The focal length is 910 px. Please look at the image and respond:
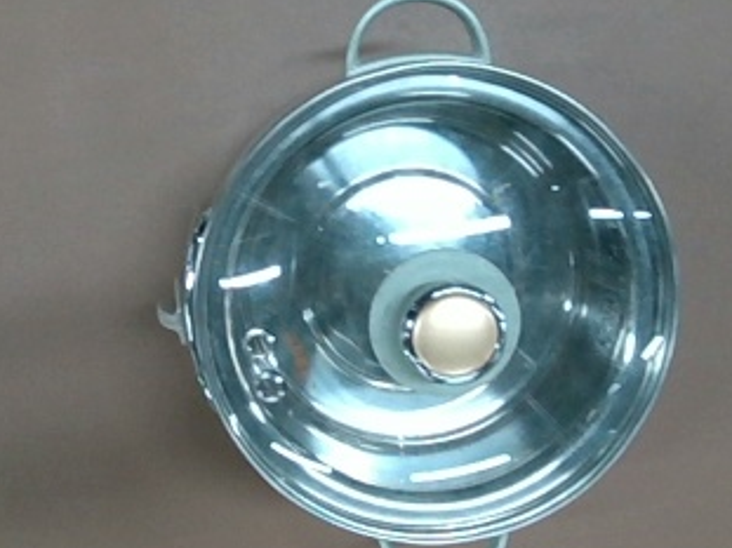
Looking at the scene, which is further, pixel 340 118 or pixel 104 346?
pixel 104 346

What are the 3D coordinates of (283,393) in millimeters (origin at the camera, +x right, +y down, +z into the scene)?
(-44, 64, 482)

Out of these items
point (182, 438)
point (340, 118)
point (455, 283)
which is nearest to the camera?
point (455, 283)

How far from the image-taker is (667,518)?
0.612 meters

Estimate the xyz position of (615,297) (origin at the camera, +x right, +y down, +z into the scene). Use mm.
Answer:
(130, 12, 481)

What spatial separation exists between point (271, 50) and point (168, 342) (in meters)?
0.193

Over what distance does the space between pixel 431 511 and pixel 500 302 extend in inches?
5.43

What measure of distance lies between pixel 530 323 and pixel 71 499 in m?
0.318

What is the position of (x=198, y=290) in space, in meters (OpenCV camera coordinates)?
(-0.085, 0.008, 0.462)

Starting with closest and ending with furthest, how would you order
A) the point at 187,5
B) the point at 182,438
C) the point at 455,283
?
the point at 455,283, the point at 187,5, the point at 182,438

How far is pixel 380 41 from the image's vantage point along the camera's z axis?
56.0 centimetres

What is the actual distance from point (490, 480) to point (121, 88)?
318 millimetres

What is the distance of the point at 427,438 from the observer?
0.498 meters

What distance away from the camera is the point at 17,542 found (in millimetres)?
586

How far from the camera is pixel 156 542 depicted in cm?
59.4

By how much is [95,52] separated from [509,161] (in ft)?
0.850

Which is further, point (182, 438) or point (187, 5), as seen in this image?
point (182, 438)

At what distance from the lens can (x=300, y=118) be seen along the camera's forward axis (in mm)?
463

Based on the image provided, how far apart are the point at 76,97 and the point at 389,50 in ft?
0.634

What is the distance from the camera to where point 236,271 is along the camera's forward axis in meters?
0.467

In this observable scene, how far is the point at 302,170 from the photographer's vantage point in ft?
1.549

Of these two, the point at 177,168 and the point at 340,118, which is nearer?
the point at 340,118

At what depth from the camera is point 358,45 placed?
0.557 meters
